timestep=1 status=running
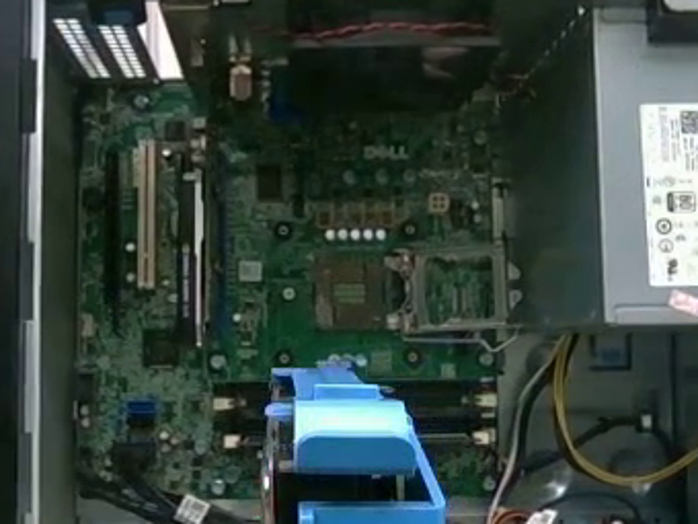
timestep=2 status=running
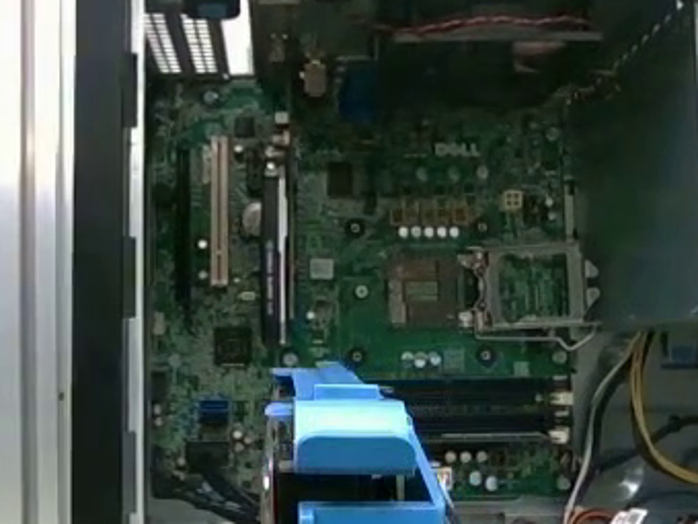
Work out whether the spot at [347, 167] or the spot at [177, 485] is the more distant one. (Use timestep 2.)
The spot at [347, 167]
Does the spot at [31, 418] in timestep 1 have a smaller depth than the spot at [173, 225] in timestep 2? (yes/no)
Yes
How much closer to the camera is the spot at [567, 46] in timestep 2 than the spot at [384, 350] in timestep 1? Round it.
11 centimetres
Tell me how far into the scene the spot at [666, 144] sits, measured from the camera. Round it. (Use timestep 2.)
39 centimetres
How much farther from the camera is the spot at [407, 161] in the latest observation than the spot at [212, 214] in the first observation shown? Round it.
7 centimetres
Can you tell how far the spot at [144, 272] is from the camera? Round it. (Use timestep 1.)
46 centimetres
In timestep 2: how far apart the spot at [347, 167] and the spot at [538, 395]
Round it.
17 centimetres
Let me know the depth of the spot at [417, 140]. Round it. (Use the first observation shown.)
49 centimetres
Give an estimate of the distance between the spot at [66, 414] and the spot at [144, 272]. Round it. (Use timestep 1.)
9 centimetres
